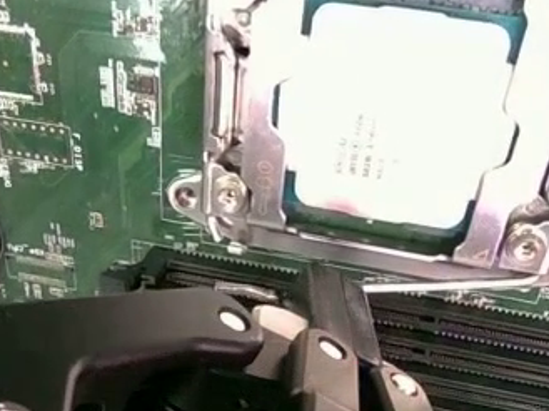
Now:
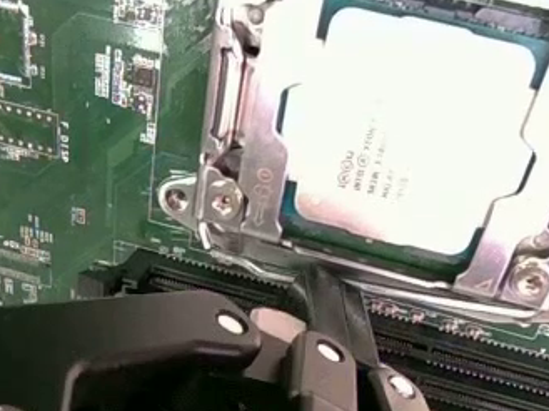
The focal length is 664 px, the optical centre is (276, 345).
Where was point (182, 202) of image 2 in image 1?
[191, 199]
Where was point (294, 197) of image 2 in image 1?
[294, 186]
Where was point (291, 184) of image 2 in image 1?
[290, 174]
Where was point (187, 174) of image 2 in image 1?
[193, 172]
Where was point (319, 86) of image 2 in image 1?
[309, 79]
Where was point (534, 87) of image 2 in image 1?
[511, 62]
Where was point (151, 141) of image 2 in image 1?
[157, 144]
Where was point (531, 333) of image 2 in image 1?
[533, 297]
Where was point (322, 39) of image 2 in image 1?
[307, 35]
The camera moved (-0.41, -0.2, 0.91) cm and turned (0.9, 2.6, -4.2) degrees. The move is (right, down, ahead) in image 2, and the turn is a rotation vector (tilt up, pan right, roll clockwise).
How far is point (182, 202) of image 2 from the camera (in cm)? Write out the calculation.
In image 1: (191, 199)
Lens distortion: small
With the camera's turn undone = (191, 199) rotated by (-0.9, -2.6, 4.2) degrees = (171, 202)
Parallax in x = 171 - 182 = -11 px
Pixels from centre = 171 - 276 = -105 px
Depth = (focal length * move right - pixels from centre * move ahead) / parallax = (664 * (-0.41) - (-105) * 0.91) / (-11) = (-272.24 - (-95.55)) / (-11) = -176.69 / (-11) = 16.1 cm
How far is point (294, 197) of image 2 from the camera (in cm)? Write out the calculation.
In image 1: (294, 186)
Lens distortion: small
With the camera's turn undone = (294, 186) rotated by (-0.9, -2.6, 4.2) degrees = (275, 198)
Parallax in x = 275 - 294 = -19 px
Pixels from centre = 275 - 276 = -1 px
Depth = (focal length * move right - pixels from centre * move ahead) / parallax = (664 * (-0.41) - (-1) * 0.91) / (-19) = (-272.24 - (-0.91)) / (-19) = -271.33 / (-19) = 14.3 cm
